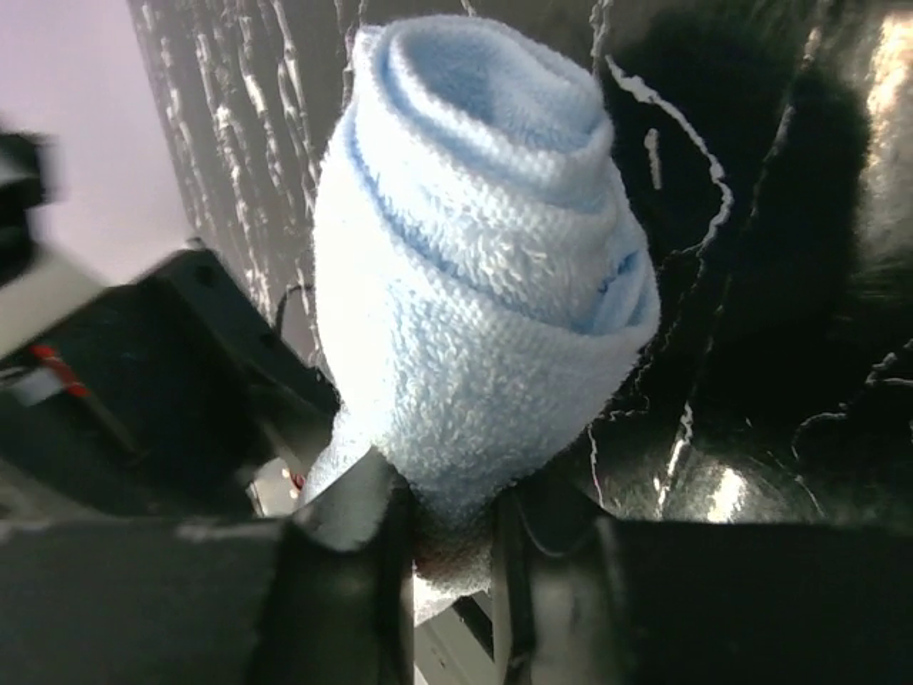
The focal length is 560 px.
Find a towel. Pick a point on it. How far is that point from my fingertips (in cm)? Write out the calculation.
Where the fingertips would meet: pixel (455, 421), depth ≈ 14.9 cm
Towel: pixel (487, 298), depth ≈ 7.5 cm
Ahead = object depth − fingertip depth = 7.5 − 14.9 = -7.4 cm
Right of the fingertips ≈ 0.5 cm
Down from the fingertips ≈ -2.6 cm
Straight-line distance = √(ahead² + right² + down²) = √((-7.4)² + 0.5² + (-2.6)²) = 7.9 cm
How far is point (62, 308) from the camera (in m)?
0.17
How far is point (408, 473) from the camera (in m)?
0.10
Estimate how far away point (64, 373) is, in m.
0.16
